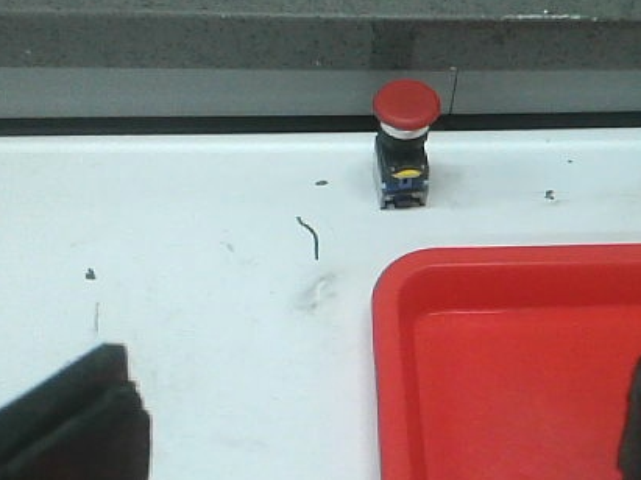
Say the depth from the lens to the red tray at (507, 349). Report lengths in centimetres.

roughly 41.5 cm

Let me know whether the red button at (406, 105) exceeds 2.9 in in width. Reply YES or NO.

NO

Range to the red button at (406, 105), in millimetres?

roughly 429 mm

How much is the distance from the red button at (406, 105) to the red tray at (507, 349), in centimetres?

roughly 14.7 cm

